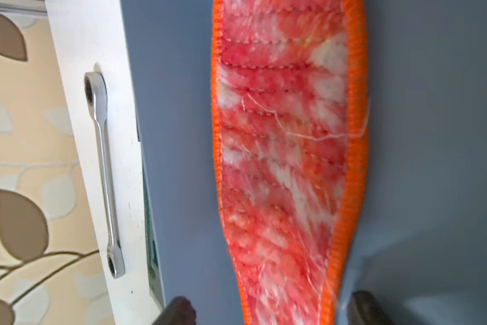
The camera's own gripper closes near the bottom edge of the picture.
> Is the insole less than 190 mm away from the gripper tips or not? Reply YES or NO.
YES
